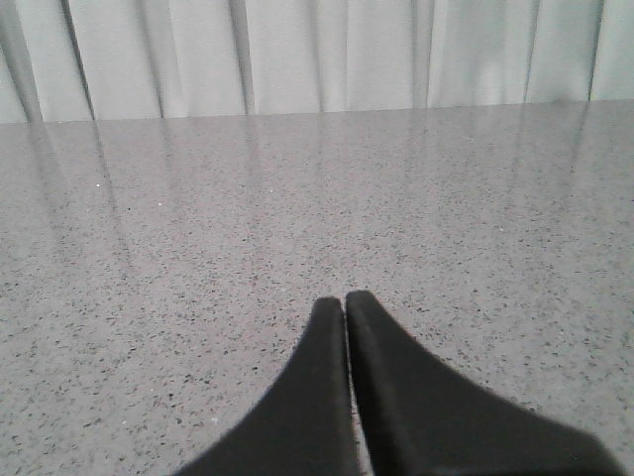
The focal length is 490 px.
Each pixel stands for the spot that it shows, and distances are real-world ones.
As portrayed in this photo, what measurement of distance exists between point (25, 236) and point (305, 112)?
434 mm

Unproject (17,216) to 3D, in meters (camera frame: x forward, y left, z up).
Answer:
(0.429, 0.252, -0.002)

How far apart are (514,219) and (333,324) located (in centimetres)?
31.6

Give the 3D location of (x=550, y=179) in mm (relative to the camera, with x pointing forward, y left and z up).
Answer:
(440, -219, 31)

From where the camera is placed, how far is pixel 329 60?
2.296 ft

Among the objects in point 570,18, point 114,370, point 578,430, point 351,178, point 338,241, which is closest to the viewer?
point 578,430

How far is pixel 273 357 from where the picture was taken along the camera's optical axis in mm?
249

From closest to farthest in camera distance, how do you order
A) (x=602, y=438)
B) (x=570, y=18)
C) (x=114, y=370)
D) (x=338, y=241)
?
(x=602, y=438), (x=114, y=370), (x=338, y=241), (x=570, y=18)

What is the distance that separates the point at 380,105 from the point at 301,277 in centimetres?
45.9

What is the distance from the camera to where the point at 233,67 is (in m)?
0.701

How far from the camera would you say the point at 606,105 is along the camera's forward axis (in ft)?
2.195

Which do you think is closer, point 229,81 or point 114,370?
point 114,370

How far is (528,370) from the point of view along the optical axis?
9.14 inches

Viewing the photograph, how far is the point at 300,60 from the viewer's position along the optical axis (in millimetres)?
695

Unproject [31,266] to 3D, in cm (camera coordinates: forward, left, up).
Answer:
(34.6, 19.3, -3.6)

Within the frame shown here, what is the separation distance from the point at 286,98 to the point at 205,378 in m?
0.540

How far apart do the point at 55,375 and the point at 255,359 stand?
9.9 centimetres

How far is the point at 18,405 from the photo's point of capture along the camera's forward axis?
0.749 ft

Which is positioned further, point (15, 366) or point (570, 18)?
point (570, 18)

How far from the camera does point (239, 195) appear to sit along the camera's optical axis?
44.8cm

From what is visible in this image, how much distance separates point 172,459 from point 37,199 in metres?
0.349

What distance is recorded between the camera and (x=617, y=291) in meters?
0.284

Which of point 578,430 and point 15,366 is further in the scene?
point 15,366
